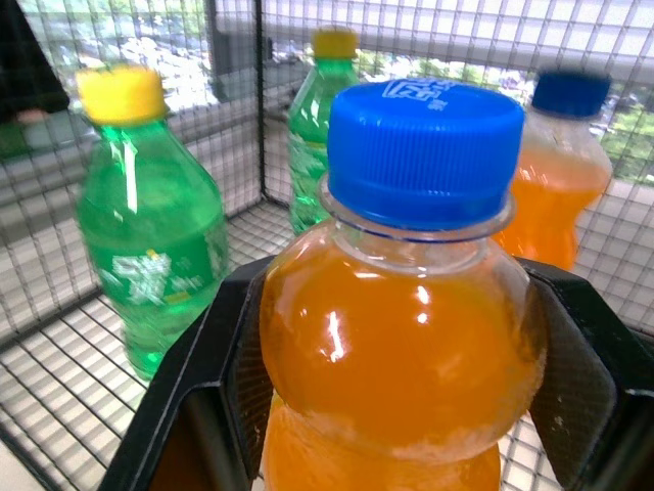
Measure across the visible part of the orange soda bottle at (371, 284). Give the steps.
True size: about 5.0 cm
Edge pixels: (265, 284), (529, 284)
Apparent size = 529 - 265 = 264 px
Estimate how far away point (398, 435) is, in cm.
6.8
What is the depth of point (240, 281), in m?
0.079
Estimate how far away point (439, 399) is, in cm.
6.6
